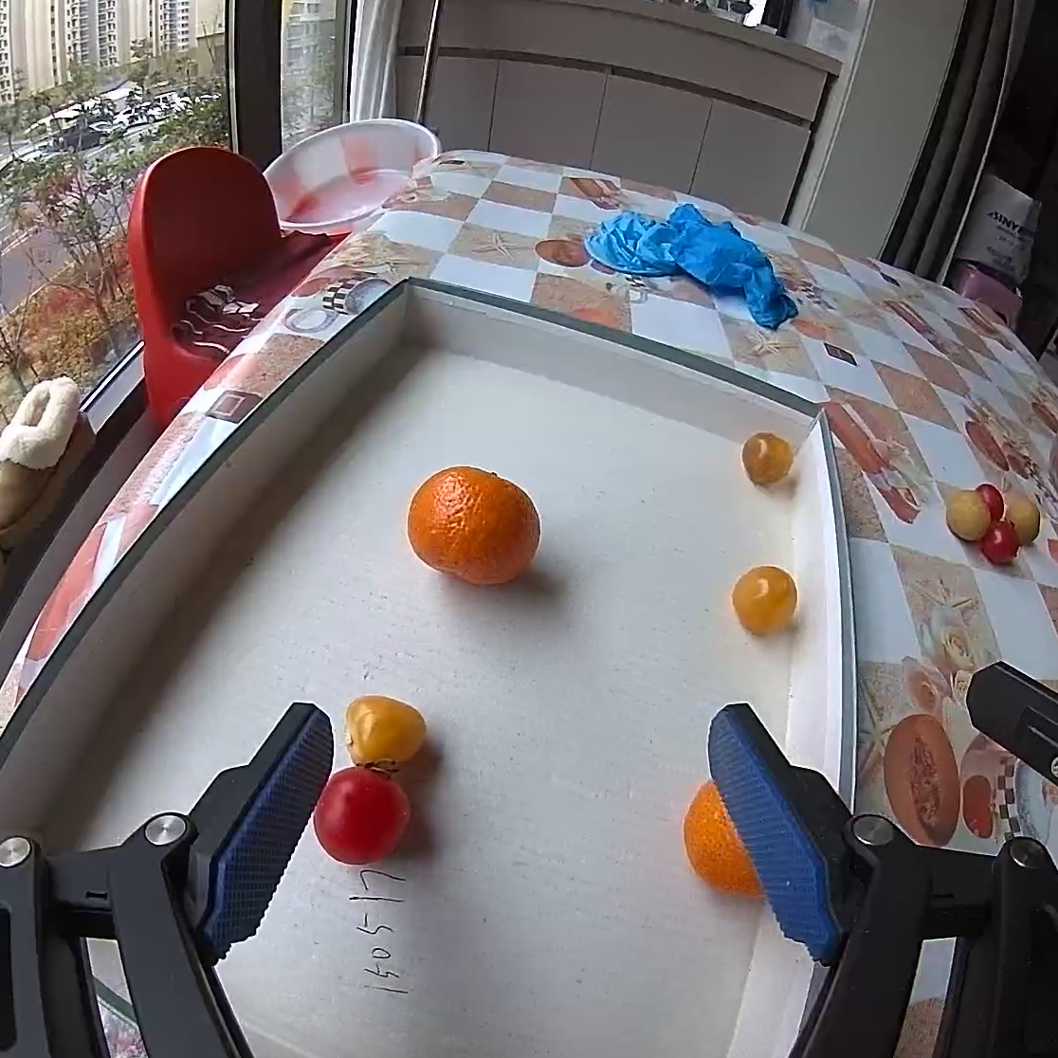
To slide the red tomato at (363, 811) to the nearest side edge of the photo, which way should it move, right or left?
left
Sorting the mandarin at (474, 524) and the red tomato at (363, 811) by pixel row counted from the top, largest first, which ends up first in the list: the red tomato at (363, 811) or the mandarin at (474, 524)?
the red tomato
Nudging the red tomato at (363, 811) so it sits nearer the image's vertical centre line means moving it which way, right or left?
right
